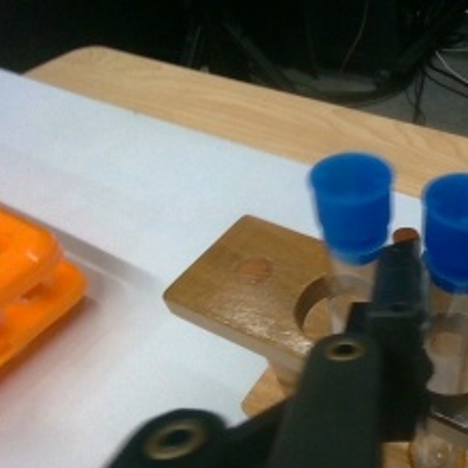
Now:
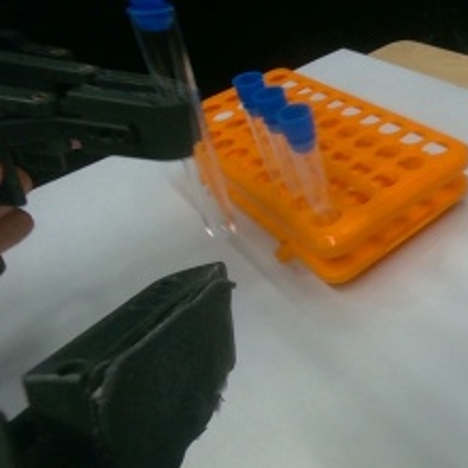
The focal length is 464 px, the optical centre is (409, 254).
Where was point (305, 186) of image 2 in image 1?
out of view
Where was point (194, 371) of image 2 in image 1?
on the gripper
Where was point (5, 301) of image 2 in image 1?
out of view
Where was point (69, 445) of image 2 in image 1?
on the gripper
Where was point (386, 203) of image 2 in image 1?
out of view
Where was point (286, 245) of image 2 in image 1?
out of view
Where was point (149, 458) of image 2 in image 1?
on the gripper
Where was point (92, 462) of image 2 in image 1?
on the gripper
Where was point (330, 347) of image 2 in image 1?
out of view
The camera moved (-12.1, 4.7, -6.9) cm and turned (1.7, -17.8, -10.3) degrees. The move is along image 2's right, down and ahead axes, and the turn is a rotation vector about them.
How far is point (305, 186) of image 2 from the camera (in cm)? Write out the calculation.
In image 1: out of view, so can't triangulate
Depth ≈ 24.1 cm
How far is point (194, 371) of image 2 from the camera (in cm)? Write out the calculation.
In image 1: it moves with the camera, so can't triangulate
Depth ≈ 7.4 cm
